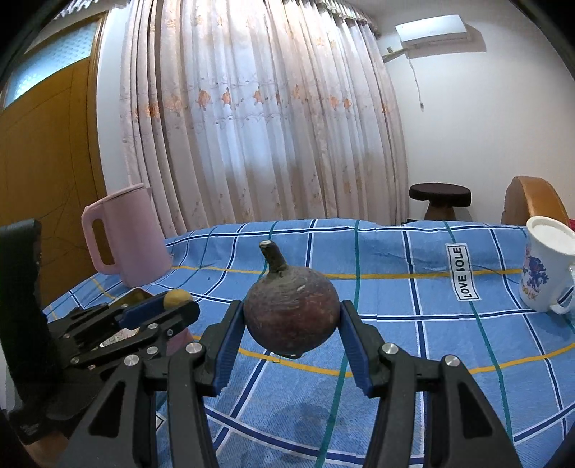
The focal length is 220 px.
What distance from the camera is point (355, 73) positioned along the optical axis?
144.2 cm

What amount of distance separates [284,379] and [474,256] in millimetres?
291

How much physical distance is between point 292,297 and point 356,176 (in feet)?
5.82

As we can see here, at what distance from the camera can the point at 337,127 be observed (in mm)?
1437

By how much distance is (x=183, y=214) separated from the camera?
1.01m

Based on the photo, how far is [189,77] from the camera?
2.726 ft

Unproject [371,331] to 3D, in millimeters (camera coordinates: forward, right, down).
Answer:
(86, 35, 36)

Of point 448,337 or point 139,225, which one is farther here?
point 139,225

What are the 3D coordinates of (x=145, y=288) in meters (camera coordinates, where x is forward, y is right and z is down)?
(0.382, -0.301, 0.084)

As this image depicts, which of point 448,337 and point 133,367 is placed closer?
point 133,367

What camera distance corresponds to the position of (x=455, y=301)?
20.9 centimetres

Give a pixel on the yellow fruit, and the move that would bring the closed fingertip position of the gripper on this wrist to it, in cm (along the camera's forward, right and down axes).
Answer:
[178,298], offset (2.7, -8.9, 0.3)

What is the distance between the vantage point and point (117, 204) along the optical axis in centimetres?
34.4

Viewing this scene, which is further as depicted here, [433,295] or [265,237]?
[265,237]

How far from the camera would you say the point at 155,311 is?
15.4 cm

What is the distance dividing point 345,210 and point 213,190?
39.43 inches

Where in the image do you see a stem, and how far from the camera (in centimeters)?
(274, 257), 10.6 centimeters

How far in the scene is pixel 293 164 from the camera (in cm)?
132.3

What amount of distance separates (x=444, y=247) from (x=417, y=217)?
2256mm
